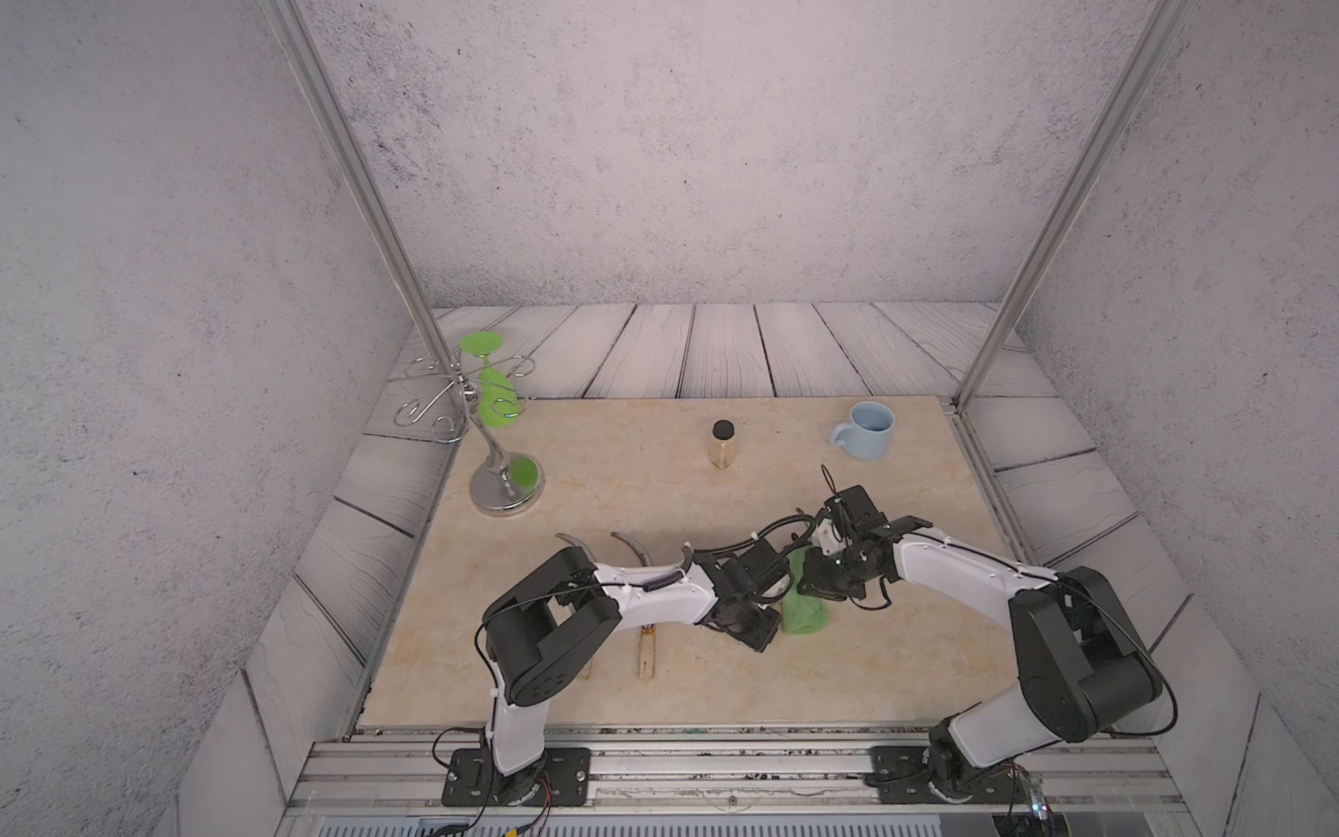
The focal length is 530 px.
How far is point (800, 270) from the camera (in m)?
1.028
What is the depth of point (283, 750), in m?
0.722
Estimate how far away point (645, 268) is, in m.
1.027
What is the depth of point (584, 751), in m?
0.763
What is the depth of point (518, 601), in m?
0.509
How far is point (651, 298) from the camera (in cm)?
107.2
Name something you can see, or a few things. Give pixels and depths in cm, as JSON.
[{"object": "small jar black lid", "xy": [722, 438], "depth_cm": 105.4}, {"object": "silver metal glass rack", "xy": [507, 485], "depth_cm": 107.6}, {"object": "aluminium rail frame", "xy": [776, 780], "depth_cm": 75.8}]
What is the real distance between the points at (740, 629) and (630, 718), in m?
0.228
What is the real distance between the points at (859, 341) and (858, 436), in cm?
22.0
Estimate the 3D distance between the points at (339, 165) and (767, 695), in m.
1.078
